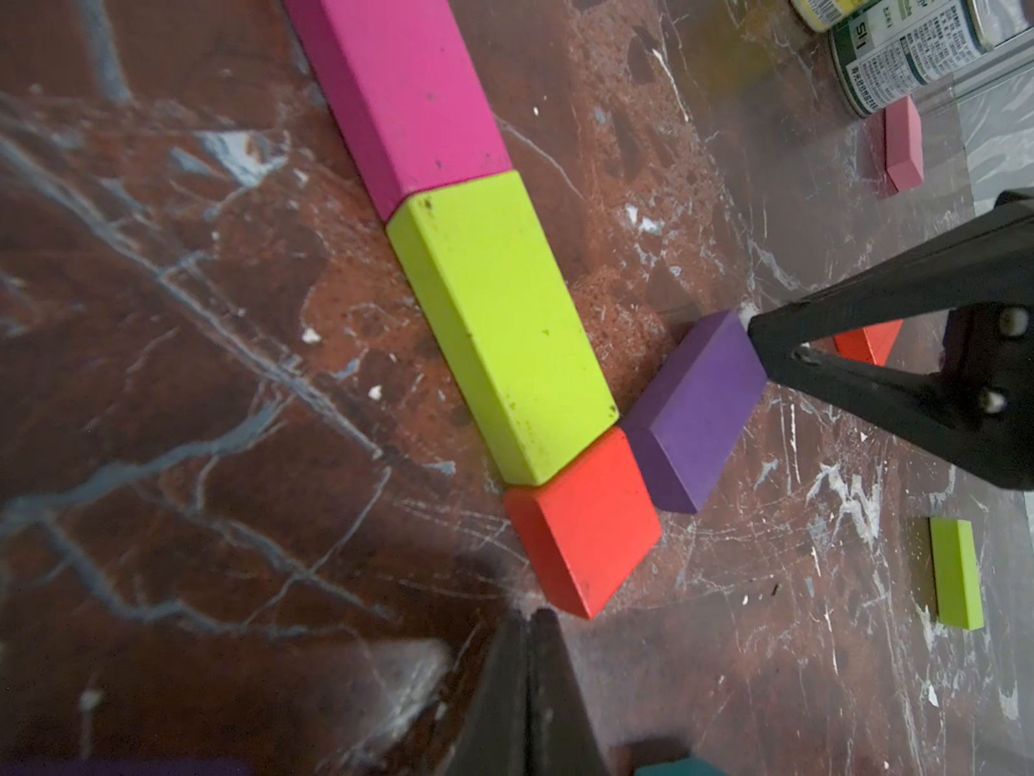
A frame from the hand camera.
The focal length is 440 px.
Width-wise, the red corner block located at (586, 524) comes in at 3 centimeters.
The width of the lime green block located at (465, 233) is 3 centimeters.
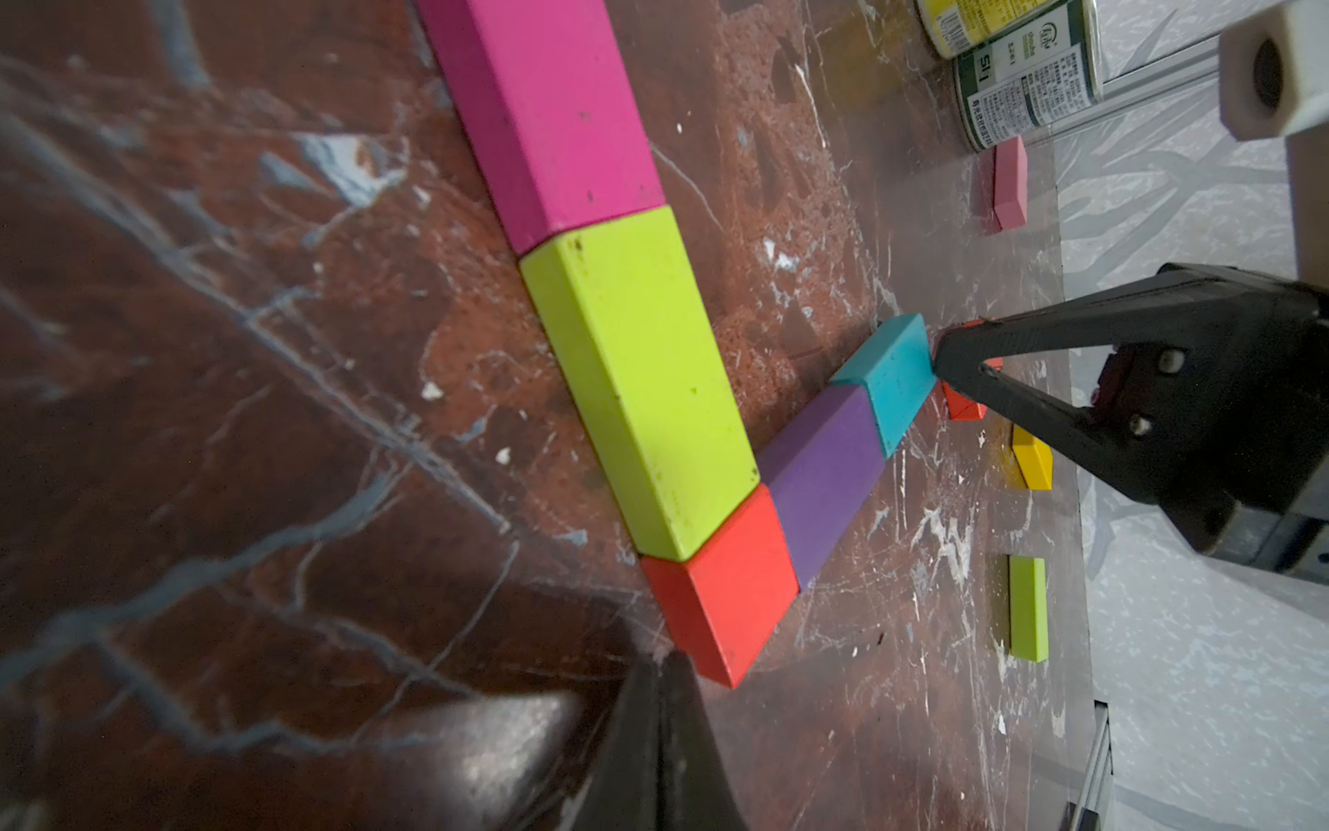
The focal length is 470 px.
Width-wise, the yellow block located at (611, 284) comes in at 3 centimeters.
